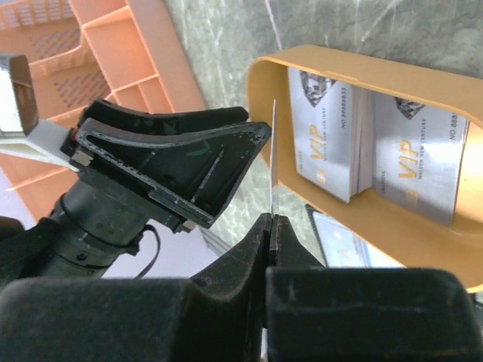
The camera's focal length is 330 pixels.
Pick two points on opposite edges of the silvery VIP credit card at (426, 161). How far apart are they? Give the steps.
True span ≈ 5.3 cm
Endpoints: (375, 153), (459, 166)
Span in pixels = √((459 − 375)² + (166 − 153)²) = 85 px
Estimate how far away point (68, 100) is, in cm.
60.6
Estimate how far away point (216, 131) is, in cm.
22.1
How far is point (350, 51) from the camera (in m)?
0.20
